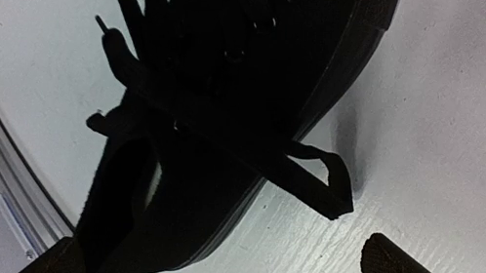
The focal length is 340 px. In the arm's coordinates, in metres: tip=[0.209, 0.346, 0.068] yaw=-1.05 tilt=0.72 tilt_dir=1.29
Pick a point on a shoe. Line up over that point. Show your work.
Shoe: pixel (276, 14)
Where the gripper would land: (304, 195)
Error right in the image ≈ 0.004 m
Error up in the image ≈ 0.079 m
Image right, in the arm's axes = (cos(yaw), sin(yaw)) = (cos(-1.05), sin(-1.05)) = (0.498, -0.867)
Image up, in the arm's axes = (-sin(yaw), cos(yaw)) = (0.867, 0.498)
Move = error right × image right + error up × image up = 0.004 × (0.498, -0.867) + 0.079 × (0.867, 0.498) = (0.070, 0.036) m
Target = tip + move = (0.209, 0.346) + (0.070, 0.036) = (0.279, 0.382) m
Length of the move = √(0.070² + 0.036²) = 0.079 m
Lined up to begin with (within 0.02 m)? 0.079 ≥ 0.02, so no
